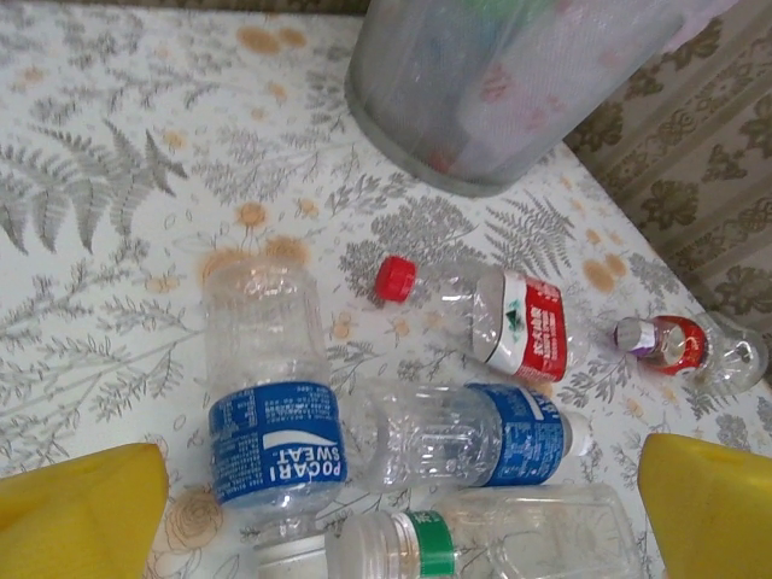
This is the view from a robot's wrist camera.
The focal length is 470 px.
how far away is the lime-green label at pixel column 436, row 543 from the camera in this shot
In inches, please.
9 inches, roughly.

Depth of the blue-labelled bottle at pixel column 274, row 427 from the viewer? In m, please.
Roughly 0.21 meters.

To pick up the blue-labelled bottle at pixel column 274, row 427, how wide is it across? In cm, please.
Somewhere near 6 centimeters.

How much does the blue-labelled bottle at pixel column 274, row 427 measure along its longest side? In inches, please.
I'd guess 5 inches.

